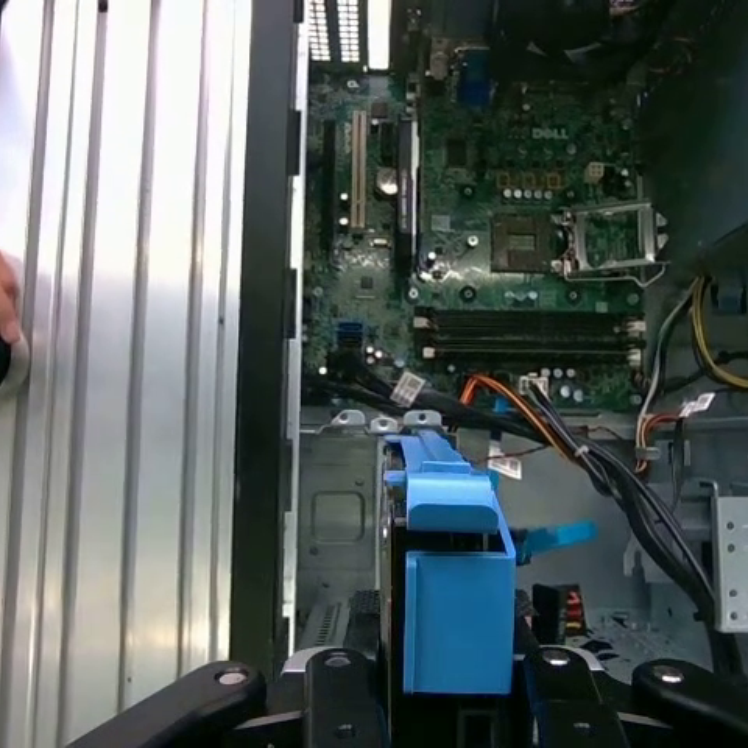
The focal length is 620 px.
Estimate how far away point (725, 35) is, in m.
0.349
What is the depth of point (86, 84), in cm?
46.3
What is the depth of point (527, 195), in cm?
43.7
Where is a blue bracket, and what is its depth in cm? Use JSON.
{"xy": [458, 591], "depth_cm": 11.3}
